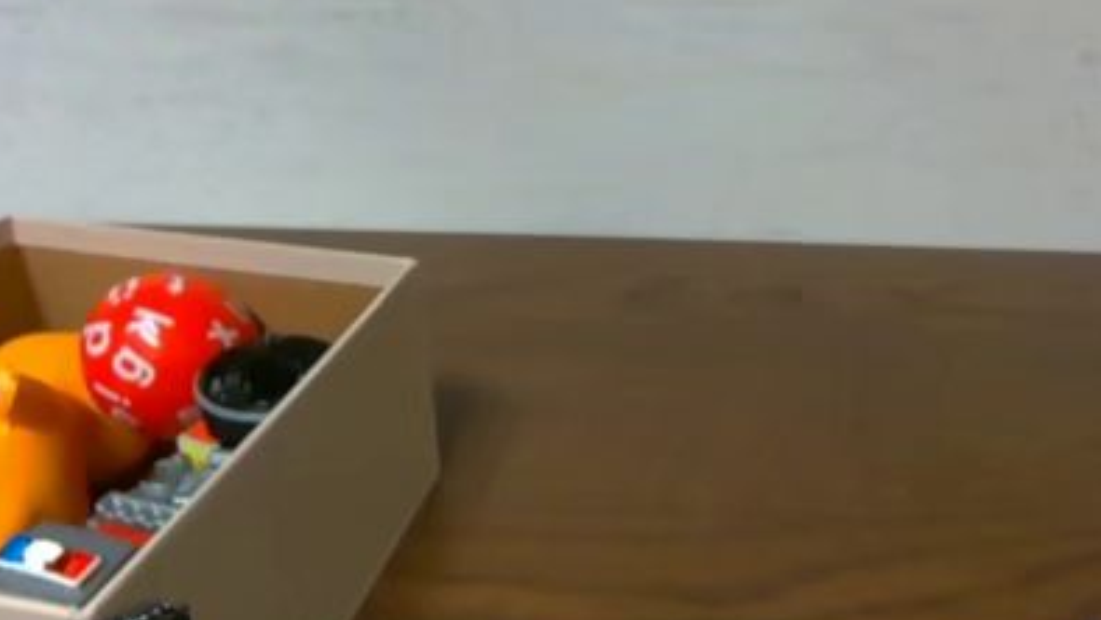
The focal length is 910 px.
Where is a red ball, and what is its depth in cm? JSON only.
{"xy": [166, 319], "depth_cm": 31.9}
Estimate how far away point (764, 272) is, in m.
0.582
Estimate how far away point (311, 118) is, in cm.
59.4
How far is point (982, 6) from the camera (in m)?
0.543
